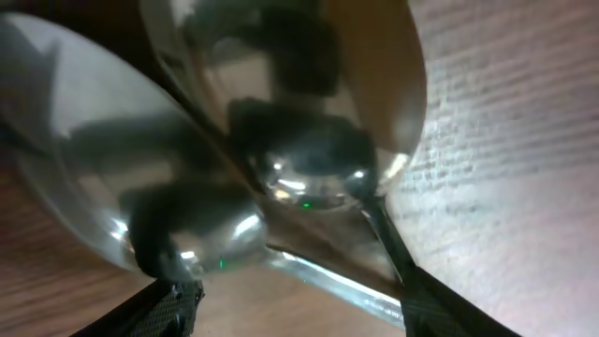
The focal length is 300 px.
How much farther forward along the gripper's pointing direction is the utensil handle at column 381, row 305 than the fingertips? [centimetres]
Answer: Still 1.4 centimetres.
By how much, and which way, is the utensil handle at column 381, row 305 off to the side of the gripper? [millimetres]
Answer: Just about 34 millimetres to the right.
